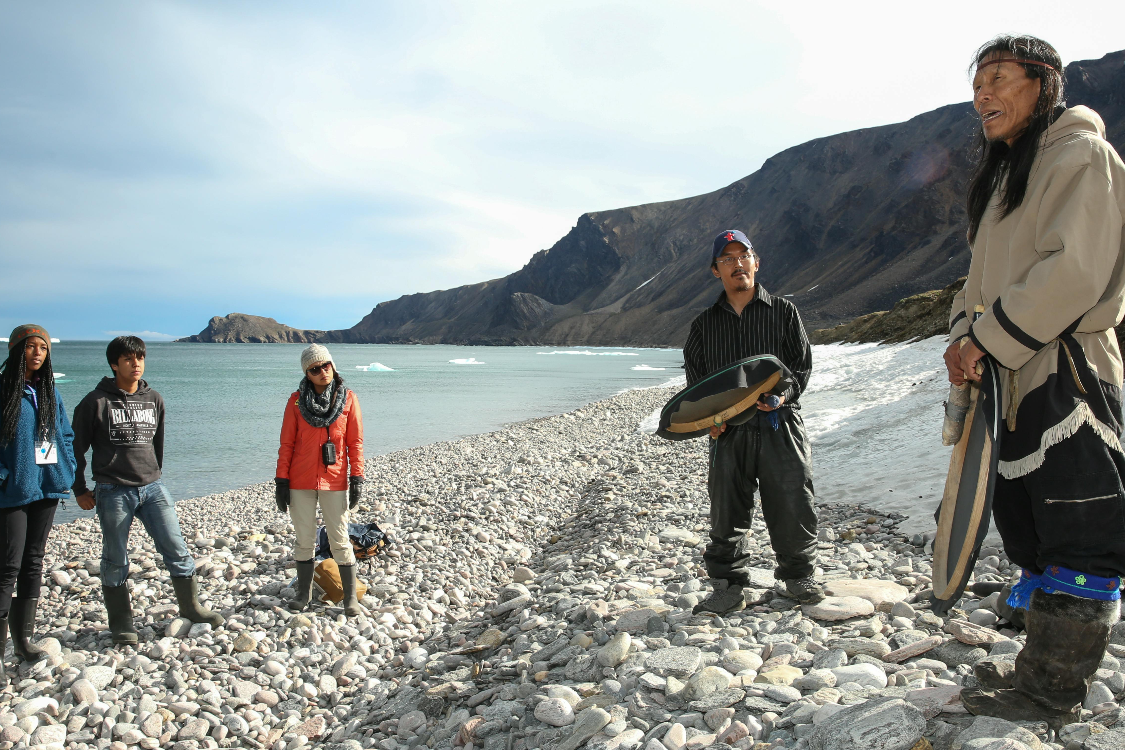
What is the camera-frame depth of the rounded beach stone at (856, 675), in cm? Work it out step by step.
Edge pixels: (832, 671), (887, 677)
Real size across the view ~ 25.3 cm
Apparent size = sqrt((887 - 832)**2 + (677 - 671)**2) = 55 px
Focal length ~ 680 px
Distance = focal length * real size / apparent size = 680 * 25.3 / 55 = 312.8 cm
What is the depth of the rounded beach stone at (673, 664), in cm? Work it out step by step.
Edge pixels: (644, 662), (702, 663)
Real size across the view ~ 30.3 cm
Apparent size = sqrt((702 - 644)**2 + (663 - 662)**2) = 58 px
Distance = focal length * real size / apparent size = 680 * 30.3 / 58 = 355.2 cm
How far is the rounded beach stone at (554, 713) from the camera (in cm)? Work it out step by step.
Edge pixels: (533, 712), (573, 712)
Real size across the view ~ 19.6 cm
Apparent size = 573 - 533 = 40 px
Distance = focal length * real size / apparent size = 680 * 19.6 / 40 = 333.2 cm
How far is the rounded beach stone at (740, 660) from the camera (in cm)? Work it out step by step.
Edge pixels: (722, 665), (760, 657)
Real size across the view ~ 20.0 cm
Apparent size = sqrt((760 - 722)**2 + (665 - 657)**2) = 39 px
Distance = focal length * real size / apparent size = 680 * 20.0 / 39 = 348.7 cm
